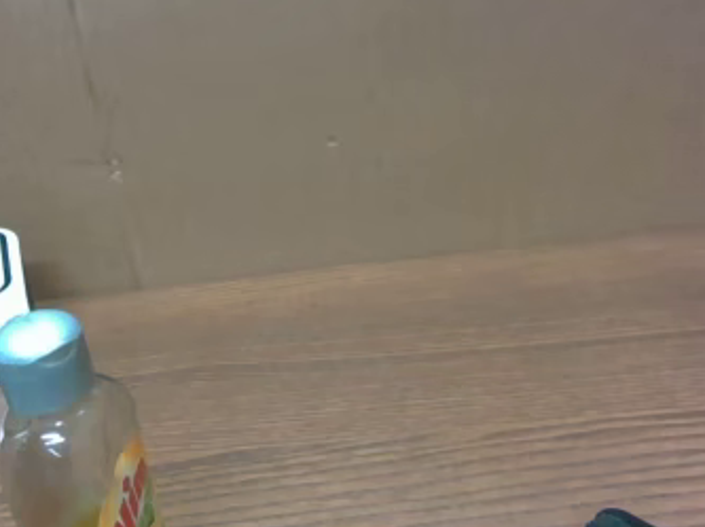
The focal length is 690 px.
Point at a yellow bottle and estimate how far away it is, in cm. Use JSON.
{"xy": [77, 481], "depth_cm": 23.0}
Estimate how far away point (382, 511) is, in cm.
35.1
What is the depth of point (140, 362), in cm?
53.2
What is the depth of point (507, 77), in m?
0.558
